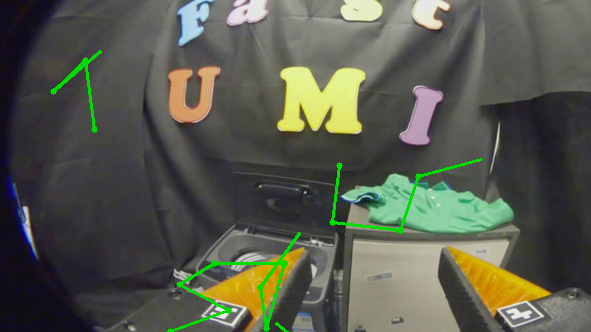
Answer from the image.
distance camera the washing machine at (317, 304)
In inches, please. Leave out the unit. 21.8
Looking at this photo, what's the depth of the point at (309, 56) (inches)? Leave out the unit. 38.1
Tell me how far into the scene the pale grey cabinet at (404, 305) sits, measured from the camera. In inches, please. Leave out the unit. 18.5
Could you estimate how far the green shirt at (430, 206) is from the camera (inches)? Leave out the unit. 20.3
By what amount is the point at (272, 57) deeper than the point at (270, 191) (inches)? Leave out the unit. 8.1
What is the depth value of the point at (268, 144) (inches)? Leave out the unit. 43.2
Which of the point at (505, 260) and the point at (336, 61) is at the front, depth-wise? point at (505, 260)
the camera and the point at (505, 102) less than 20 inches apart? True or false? false
